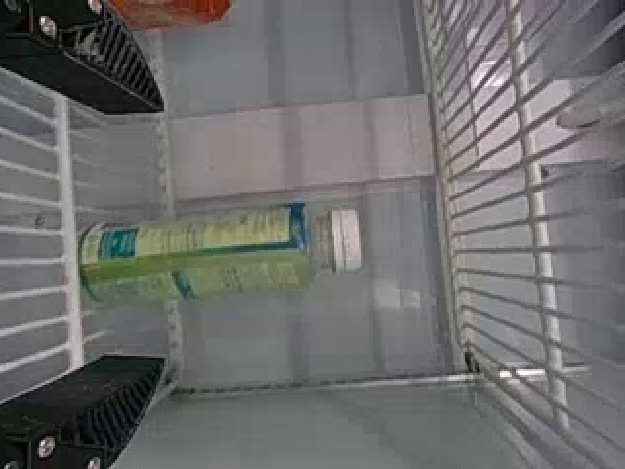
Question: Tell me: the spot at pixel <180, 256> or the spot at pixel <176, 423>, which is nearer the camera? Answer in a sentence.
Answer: The spot at pixel <180, 256> and the spot at pixel <176, 423> differ in depth, and the closer of them is the spot at pixel <180, 256>.

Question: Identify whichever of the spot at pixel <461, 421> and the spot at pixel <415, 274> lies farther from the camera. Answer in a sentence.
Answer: Between the spot at pixel <461, 421> and the spot at pixel <415, 274>, the more distant from the lens is the spot at pixel <415, 274>.

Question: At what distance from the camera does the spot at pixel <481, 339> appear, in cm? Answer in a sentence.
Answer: The z-distance from the camera to the spot at pixel <481, 339> is 38.3 centimetres.

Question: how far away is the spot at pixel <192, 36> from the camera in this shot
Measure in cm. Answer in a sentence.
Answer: From the viewpoint of this photo, the spot at pixel <192, 36> is 45.5 centimetres away.

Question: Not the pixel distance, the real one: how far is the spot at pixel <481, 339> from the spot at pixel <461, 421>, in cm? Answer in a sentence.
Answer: Measured point to point, the spot at pixel <481, 339> and the spot at pixel <461, 421> are 11.0 centimetres apart.

